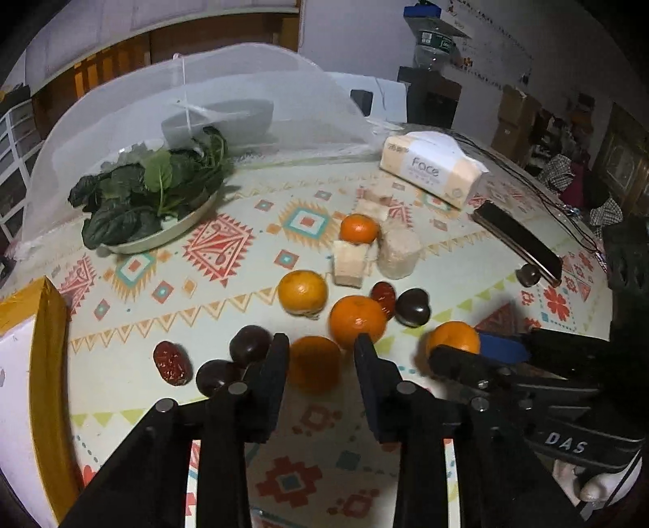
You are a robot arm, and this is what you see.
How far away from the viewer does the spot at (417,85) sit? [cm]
108.6
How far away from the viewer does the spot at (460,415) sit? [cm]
6.5
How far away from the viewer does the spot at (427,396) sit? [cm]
7.2
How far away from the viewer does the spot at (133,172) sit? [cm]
19.1
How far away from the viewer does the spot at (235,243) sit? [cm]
22.6
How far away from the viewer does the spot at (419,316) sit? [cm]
16.5
